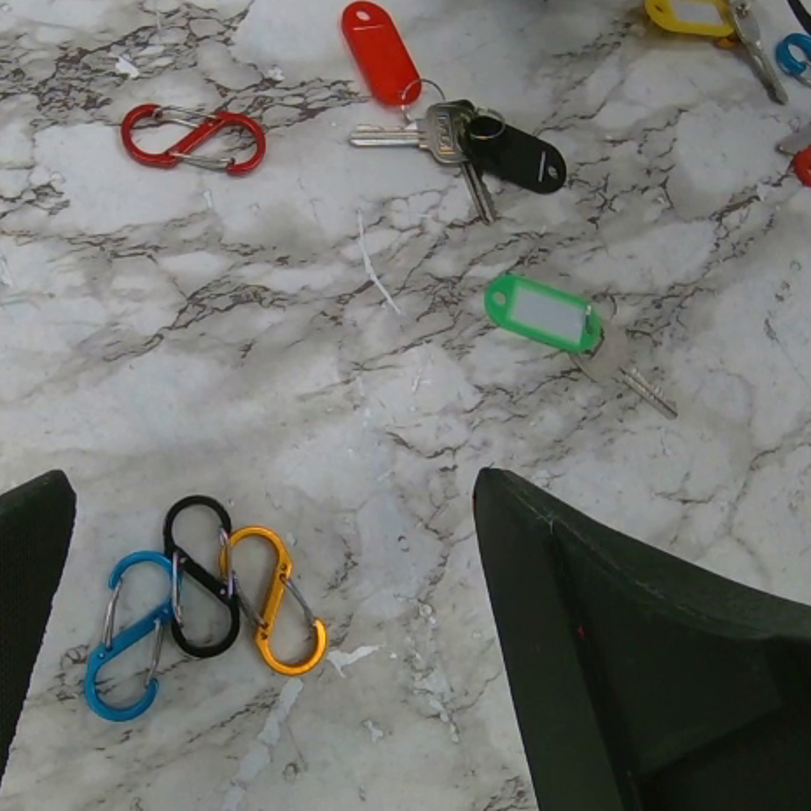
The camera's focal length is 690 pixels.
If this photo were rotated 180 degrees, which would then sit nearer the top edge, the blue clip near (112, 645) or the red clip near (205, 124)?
the blue clip

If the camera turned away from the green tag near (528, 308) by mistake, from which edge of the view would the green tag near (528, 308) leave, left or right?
right

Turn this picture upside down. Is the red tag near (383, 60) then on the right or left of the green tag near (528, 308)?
right

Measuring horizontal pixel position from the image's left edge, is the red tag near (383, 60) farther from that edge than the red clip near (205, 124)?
yes

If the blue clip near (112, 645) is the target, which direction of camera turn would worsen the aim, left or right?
right

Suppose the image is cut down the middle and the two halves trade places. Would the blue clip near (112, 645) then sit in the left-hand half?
no

